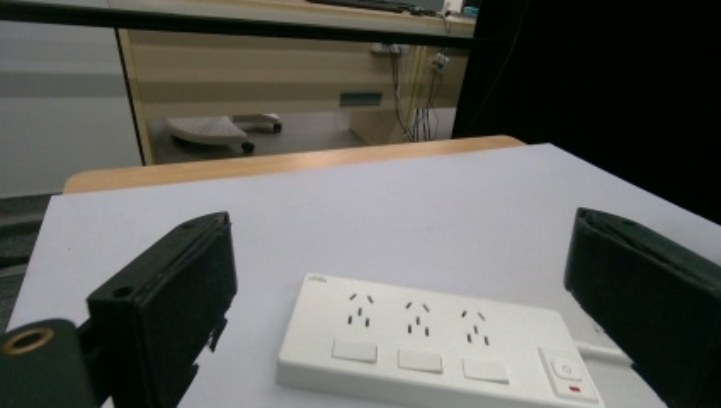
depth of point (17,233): 1094 millimetres
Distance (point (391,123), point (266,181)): 1457 millimetres
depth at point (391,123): 1849 millimetres
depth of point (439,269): 367 millimetres
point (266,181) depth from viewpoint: 469 millimetres
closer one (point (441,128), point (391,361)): point (391,361)
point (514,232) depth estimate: 444 millimetres
